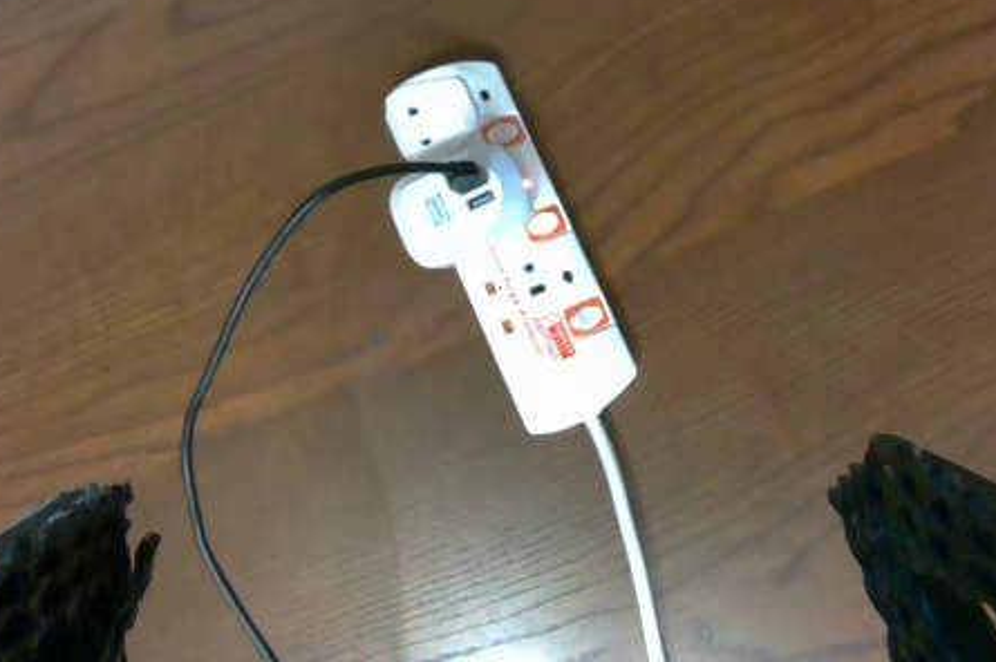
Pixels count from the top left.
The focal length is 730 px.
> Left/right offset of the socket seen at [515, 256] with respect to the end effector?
0.027 m to the right.
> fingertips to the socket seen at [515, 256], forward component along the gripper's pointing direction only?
The socket seen at [515, 256] is 0.283 m ahead.
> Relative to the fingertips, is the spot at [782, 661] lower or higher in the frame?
In the frame, the spot at [782, 661] appears lower than the fingertips.
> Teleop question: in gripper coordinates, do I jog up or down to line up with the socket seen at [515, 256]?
It's down.
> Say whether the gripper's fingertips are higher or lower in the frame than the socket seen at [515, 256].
In the frame, the gripper's fingertips appear lower than the socket seen at [515, 256].
